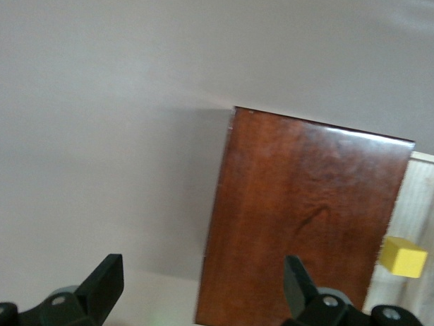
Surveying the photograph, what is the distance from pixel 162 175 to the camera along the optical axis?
24.42 inches

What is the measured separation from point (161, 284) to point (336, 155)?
1.690 feet

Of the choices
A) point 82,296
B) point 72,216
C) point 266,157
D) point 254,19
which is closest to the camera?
point 82,296

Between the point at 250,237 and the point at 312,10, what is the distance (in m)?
0.467

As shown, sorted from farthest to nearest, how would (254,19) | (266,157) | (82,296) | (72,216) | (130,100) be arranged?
(72,216) > (130,100) > (254,19) > (266,157) > (82,296)

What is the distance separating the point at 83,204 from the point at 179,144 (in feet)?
0.888

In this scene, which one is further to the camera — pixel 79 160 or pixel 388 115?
pixel 79 160

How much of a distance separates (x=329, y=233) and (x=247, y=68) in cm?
36.2

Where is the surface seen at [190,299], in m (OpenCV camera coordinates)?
(-0.064, 0.338, 0.669)

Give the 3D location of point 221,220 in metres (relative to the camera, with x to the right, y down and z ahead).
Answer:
(0.007, 0.085, 0.406)

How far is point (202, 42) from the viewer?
0.570 metres

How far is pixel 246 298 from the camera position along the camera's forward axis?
0.425 m

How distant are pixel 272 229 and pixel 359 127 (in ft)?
1.107

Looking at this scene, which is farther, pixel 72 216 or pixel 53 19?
pixel 72 216

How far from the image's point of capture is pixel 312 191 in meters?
0.394

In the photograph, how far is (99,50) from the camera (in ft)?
1.908

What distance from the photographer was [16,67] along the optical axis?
1.951 ft

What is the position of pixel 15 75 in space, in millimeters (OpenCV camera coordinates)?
(-440, -191, 598)

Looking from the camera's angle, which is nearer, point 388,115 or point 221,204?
point 221,204

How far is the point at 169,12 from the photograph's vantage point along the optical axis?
22.19 inches

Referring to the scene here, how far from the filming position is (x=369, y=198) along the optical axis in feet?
1.284

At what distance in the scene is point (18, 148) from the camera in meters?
0.624

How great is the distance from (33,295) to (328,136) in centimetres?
78.1
